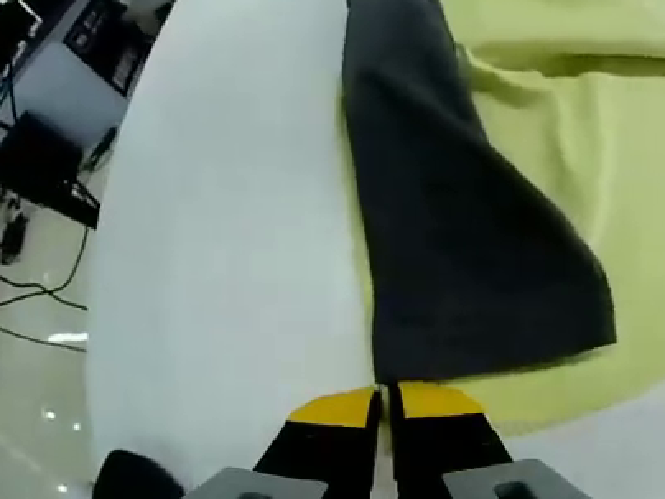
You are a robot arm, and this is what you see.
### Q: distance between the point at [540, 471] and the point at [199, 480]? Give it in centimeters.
16.2 cm

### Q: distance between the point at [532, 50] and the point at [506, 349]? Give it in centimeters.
14.9 cm

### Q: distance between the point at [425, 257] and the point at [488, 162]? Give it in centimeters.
4.6 cm

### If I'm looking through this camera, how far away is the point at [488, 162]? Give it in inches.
Estimated at 4.9 in.

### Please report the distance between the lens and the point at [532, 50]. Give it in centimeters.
Around 13.9 cm.

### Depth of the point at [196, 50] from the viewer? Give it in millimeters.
255 mm.

